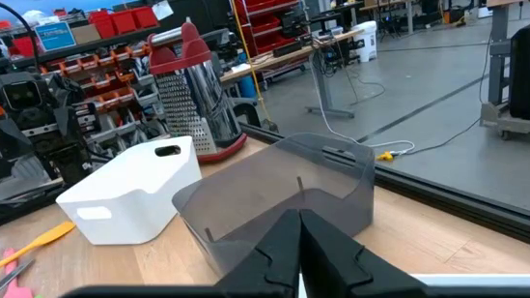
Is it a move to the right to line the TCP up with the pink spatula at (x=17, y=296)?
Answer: No.
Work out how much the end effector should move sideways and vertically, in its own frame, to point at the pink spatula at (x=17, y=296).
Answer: Left: 321 millimetres; down: 228 millimetres.
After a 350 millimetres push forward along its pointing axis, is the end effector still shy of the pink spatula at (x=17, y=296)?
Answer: No.
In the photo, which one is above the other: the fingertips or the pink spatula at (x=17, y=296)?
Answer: The fingertips.
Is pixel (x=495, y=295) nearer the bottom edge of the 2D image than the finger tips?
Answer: Yes.
